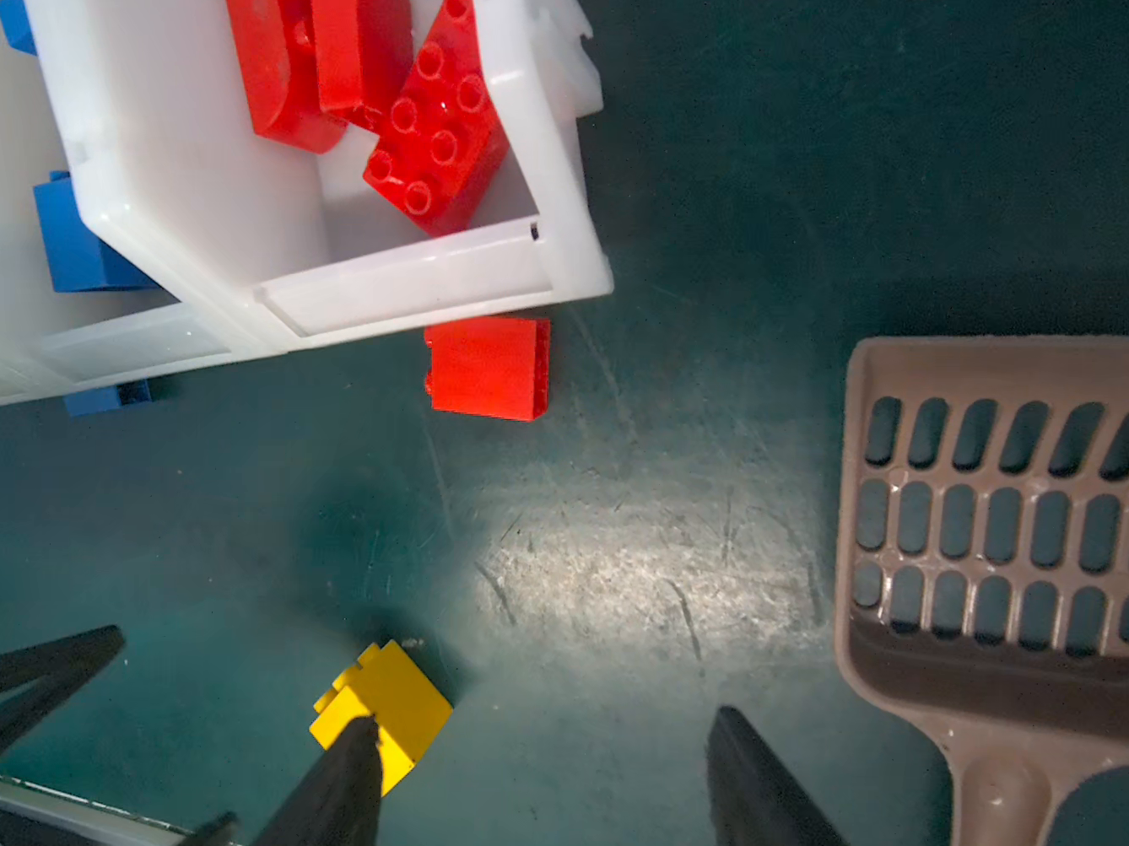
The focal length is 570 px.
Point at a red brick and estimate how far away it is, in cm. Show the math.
Location: (488, 369)
Edge pixels: (431, 366), (548, 370)
Span in the image = sqrt((548 - 431)**2 + (370 - 366)**2) = 117 px
Physical span ~ 4.1 cm
Distance from the camera = focal length * physical span / span in the image = 570 * 4.1 / 117 = 20.0 cm
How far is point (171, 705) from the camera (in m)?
0.311
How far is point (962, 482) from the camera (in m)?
0.161
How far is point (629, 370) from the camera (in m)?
0.191
